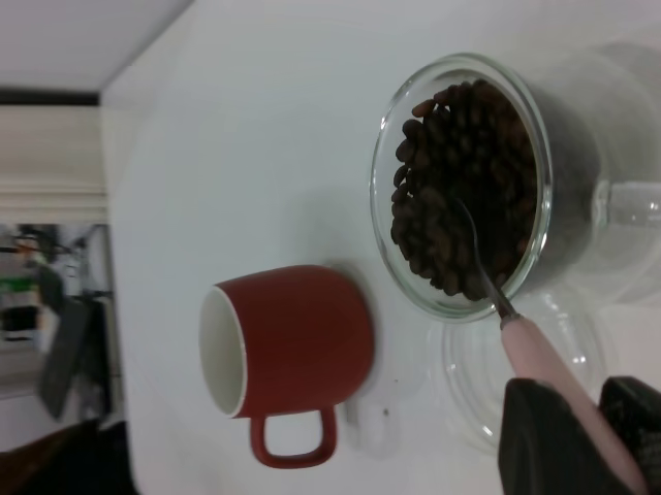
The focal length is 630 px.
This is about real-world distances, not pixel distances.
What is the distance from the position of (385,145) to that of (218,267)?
0.38 meters

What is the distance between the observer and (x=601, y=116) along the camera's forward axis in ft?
0.80

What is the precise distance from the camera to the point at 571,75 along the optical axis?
0.834ft

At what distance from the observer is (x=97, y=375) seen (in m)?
1.38

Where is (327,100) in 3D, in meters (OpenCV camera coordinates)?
(0.002, -0.099, 0.407)

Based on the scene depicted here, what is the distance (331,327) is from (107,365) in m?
1.11

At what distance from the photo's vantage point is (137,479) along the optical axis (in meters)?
0.93

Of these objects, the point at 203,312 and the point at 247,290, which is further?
the point at 203,312

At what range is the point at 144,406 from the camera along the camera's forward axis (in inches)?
34.07

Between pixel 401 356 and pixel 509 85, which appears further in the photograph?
pixel 401 356

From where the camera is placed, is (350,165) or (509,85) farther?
(350,165)

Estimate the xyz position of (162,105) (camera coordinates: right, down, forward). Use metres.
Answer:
(-0.177, -0.162, 0.689)

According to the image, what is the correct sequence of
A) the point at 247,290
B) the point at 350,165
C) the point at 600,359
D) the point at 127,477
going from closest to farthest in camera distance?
1. the point at 600,359
2. the point at 247,290
3. the point at 350,165
4. the point at 127,477

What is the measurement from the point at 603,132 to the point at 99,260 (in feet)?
4.19

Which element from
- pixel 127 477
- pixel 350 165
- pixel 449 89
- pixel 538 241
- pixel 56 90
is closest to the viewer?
pixel 538 241

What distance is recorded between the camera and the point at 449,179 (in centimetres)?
22.1

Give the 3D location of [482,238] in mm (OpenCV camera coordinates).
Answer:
(53, -5, 212)

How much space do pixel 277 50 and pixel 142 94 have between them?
1.129 ft

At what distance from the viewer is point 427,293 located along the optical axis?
0.751 feet

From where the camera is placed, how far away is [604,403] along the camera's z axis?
0.12m

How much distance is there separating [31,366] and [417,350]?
9.629 ft

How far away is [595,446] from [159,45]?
2.204ft

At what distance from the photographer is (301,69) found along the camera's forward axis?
0.43 metres
